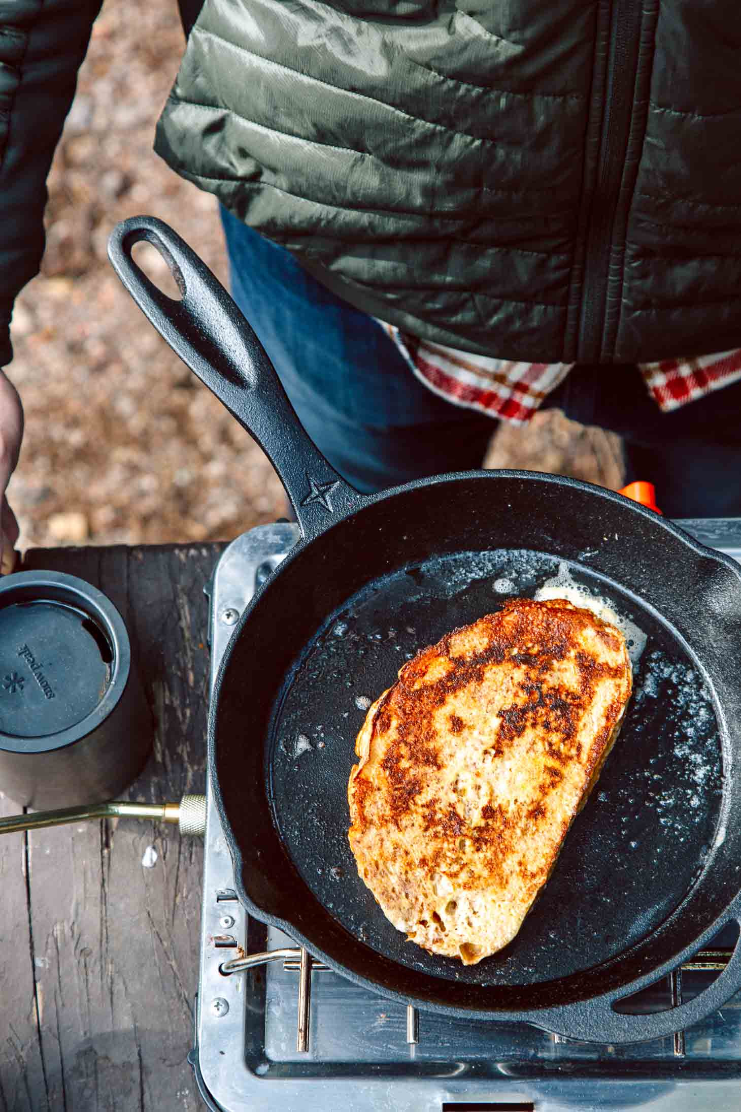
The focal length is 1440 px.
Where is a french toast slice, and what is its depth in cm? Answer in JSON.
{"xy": [484, 772], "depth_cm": 68.2}
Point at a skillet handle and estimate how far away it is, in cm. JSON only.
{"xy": [232, 367], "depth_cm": 72.4}
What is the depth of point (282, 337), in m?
0.85
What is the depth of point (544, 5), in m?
0.62
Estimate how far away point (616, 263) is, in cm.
71.1
